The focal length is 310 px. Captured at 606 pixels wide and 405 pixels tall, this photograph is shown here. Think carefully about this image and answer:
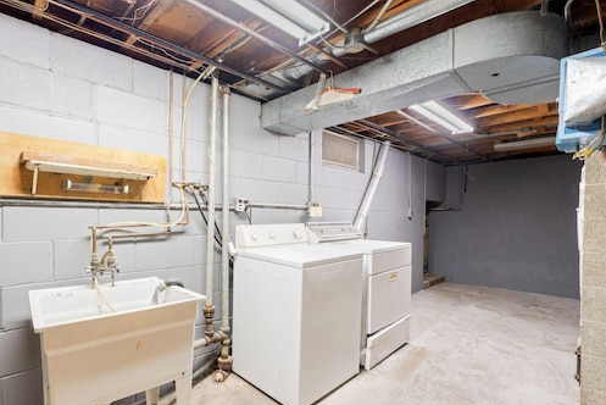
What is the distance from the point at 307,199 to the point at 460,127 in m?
1.78

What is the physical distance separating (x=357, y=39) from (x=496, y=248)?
17.4 feet

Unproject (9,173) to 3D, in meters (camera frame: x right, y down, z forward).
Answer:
(-1.48, -0.14, 1.44)

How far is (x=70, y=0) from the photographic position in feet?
4.88

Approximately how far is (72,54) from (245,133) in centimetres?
125

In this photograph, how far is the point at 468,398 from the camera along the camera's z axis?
7.15ft

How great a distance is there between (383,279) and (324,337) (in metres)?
0.83

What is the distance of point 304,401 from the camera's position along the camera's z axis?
190cm

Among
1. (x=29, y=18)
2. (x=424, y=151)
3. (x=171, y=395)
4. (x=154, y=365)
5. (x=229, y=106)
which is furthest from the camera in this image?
(x=424, y=151)

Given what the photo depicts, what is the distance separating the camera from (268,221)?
282 cm

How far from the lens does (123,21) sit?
1.71 metres

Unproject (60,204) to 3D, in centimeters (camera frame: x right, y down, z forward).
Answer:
(-134, 1, 161)

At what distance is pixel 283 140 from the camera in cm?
296

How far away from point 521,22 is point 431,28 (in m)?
0.47

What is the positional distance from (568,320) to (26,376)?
17.3ft

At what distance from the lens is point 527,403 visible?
217cm

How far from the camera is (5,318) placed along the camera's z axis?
4.66 feet

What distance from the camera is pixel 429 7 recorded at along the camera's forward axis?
5.07ft

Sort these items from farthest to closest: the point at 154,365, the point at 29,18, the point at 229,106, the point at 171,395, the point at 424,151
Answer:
the point at 424,151
the point at 229,106
the point at 171,395
the point at 29,18
the point at 154,365

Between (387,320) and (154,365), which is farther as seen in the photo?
(387,320)

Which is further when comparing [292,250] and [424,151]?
[424,151]

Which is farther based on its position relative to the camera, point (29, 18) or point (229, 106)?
point (229, 106)

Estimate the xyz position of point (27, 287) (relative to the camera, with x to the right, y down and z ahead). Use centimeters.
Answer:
(-145, 45, 149)
